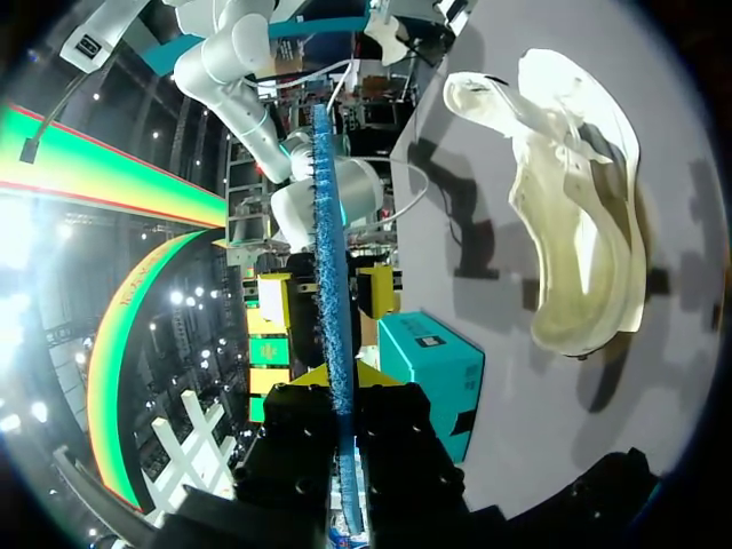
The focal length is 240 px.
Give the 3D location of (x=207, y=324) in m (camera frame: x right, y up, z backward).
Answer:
(-3.954, -1.319, -5.382)

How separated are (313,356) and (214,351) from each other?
6.843 metres

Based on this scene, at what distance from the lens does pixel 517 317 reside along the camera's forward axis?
0.958 ft

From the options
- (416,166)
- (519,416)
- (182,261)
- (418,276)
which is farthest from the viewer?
(182,261)

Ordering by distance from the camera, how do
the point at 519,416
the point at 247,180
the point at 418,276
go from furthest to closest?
the point at 247,180 > the point at 418,276 > the point at 519,416

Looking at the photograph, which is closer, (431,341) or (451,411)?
(451,411)

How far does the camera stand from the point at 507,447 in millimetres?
266

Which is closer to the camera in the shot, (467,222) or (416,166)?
(467,222)

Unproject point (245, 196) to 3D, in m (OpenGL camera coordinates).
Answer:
(-1.163, 0.801, -2.215)

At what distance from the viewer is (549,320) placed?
0.134 meters

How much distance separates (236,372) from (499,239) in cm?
754.4

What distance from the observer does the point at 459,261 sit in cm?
47.7

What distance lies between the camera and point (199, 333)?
5045 millimetres

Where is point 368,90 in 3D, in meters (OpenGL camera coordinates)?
(0.132, 2.313, -2.424)

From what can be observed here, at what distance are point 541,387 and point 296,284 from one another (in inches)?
12.79

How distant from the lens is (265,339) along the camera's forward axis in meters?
6.126

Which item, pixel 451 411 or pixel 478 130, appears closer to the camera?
pixel 478 130

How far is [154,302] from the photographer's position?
12.175 ft

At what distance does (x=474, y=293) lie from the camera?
1.386 feet

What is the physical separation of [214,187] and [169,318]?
11.945ft

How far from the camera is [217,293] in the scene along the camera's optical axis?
19.117 feet

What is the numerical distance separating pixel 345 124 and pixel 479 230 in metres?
2.618

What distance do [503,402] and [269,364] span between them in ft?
22.428
